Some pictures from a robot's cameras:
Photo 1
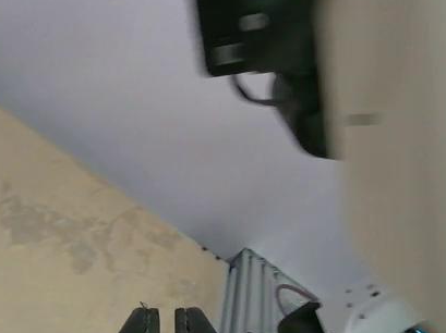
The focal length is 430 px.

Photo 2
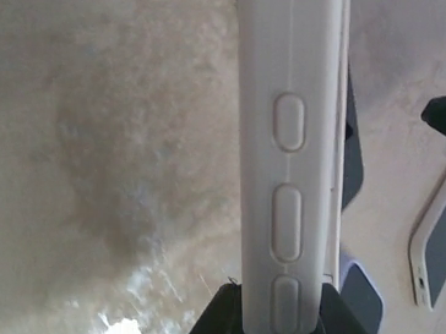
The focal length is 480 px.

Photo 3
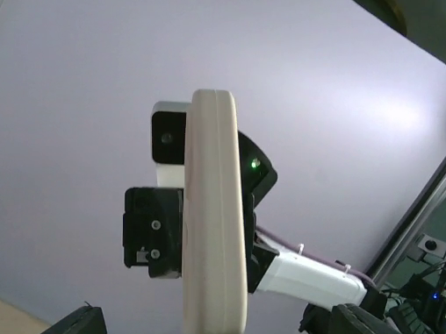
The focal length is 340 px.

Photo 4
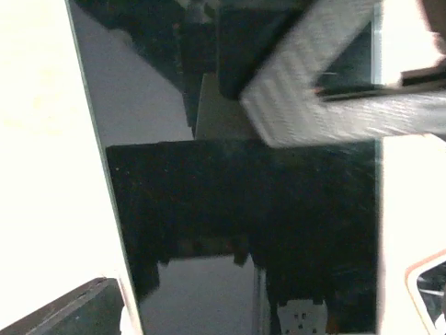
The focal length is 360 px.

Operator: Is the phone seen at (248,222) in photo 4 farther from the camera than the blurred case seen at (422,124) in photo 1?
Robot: yes
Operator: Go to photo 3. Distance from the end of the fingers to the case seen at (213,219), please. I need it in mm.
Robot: 31 mm
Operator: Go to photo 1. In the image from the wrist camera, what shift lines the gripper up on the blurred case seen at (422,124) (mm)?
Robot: right by 45 mm / up by 48 mm
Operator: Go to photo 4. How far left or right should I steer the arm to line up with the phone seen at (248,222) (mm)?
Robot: left by 9 mm
